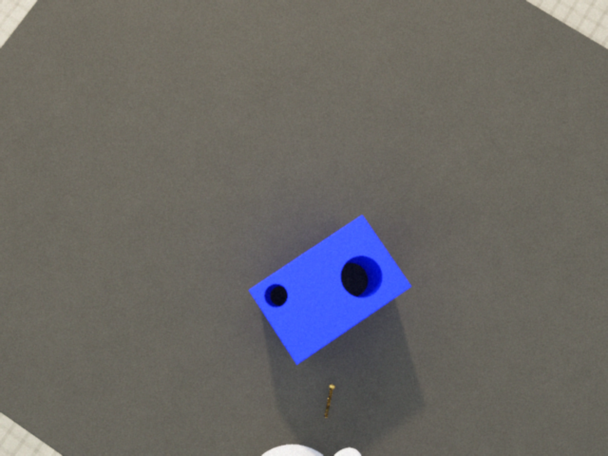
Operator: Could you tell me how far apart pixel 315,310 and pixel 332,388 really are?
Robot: 10 cm
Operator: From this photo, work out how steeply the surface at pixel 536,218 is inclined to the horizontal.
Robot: 0°
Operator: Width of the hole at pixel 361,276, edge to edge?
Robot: 3 cm
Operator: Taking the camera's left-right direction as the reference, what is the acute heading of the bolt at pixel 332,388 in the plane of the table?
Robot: 78°
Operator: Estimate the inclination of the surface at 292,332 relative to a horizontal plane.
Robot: 0°
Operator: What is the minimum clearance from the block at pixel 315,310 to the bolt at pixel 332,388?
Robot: 4 cm
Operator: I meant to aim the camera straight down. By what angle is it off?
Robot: 7°
